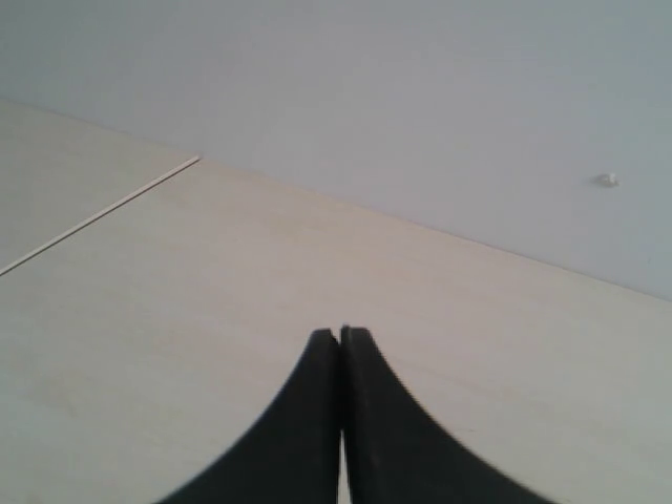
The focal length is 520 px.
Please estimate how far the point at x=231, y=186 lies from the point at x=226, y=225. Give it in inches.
It's about 4.2 inches.
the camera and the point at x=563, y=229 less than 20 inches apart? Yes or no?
No
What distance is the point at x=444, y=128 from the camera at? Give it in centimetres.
About 60.9 centimetres.
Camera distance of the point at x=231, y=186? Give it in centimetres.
I'd say 67.9 centimetres.
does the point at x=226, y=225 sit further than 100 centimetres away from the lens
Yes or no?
No
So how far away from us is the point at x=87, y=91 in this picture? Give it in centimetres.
Looks like 72.4 centimetres.
